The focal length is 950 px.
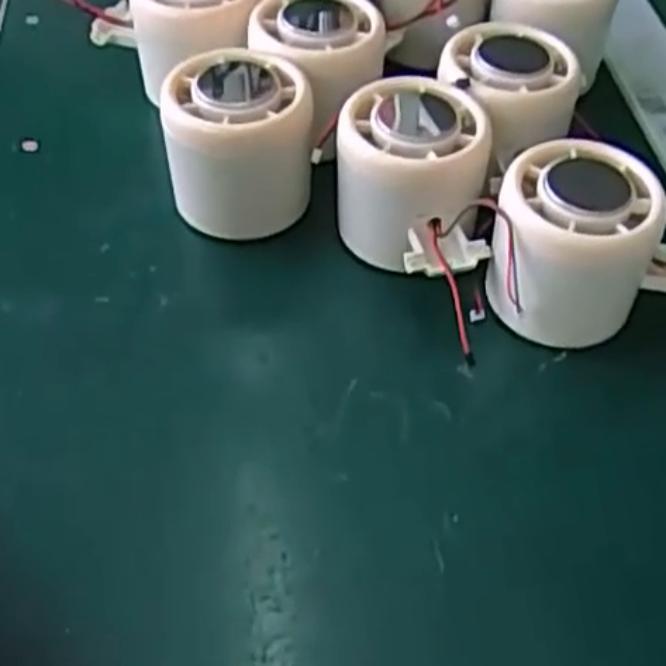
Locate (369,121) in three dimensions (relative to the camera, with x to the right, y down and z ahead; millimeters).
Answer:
(13, -76, 339)

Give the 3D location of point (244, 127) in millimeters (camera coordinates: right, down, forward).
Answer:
(-31, -72, 331)

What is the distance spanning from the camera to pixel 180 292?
0.355m

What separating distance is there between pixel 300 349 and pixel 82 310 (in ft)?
0.262

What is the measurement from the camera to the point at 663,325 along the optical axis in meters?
0.332

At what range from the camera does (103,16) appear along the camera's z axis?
0.417 meters

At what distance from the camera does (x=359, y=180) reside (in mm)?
330

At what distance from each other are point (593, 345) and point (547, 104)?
95 millimetres

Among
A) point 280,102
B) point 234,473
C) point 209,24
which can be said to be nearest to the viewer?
point 234,473

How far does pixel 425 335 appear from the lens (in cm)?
33.8

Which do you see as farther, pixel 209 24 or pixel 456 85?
pixel 209 24

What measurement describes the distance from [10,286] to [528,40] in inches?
8.62

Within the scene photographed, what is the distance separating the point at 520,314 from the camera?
1.059 ft

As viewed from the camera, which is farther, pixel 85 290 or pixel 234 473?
pixel 85 290

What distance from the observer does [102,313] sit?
1.137 feet

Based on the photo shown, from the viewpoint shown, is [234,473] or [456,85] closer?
[234,473]

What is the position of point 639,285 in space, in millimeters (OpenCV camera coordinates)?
(108, -17, 329)

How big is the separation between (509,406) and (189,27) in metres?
0.201

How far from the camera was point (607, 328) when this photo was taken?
339 mm

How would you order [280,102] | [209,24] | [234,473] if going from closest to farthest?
[234,473]
[280,102]
[209,24]

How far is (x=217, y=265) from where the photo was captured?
1.196 feet

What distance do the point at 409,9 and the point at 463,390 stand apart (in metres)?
0.191
